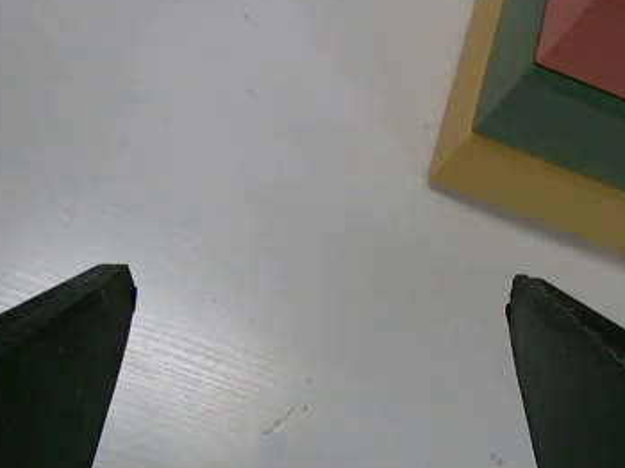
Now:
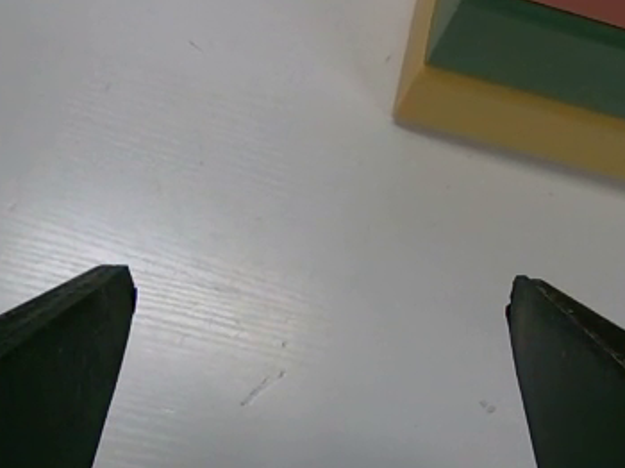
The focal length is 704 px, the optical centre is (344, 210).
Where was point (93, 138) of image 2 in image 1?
[148, 166]
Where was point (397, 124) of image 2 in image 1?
[431, 187]
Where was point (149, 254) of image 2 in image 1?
[187, 282]
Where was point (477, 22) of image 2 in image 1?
[531, 96]
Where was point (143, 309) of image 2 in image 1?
[181, 330]
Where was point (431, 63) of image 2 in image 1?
[478, 132]
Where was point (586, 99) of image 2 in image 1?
[613, 177]
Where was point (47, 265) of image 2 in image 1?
hidden
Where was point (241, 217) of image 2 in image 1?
[279, 255]
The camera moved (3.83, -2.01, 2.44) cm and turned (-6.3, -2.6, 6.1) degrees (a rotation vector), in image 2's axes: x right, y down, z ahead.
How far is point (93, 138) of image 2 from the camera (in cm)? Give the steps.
Same point in image 1: (148, 166)
Lens distortion: small
With the camera's turn undone = (148, 166) rotated by (6.3, 2.6, -6.1) degrees = (172, 108)
Shift in x = 172 − 93 = 79 px
Pixels from centre = 172 − 344 = -172 px
Depth = (focal length × move right − pixels from centre × move ahead) ÷ shift = (704 × 3.83 − (-172) × 2.44) ÷ 79 = (2696.32 − (-419.68)) ÷ 79 = 3116 ÷ 79 = 39.4 cm
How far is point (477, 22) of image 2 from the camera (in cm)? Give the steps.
Same point in image 1: (531, 96)
Lens distortion: small
With the camera's turn undone = (531, 96) rotated by (6.3, 2.6, -6.1) degrees = (553, -9)
Shift in x = 553 − 477 = 76 px
Pixels from centre = 553 − 344 = 209 px
Depth = (focal length × move right − pixels from centre × move ahead) ÷ shift = (704 × 3.83 − 209 × 2.44) ÷ 76 = (2696.32 − 509.96) ÷ 76 = 2186.36 ÷ 76 = 28.8 cm
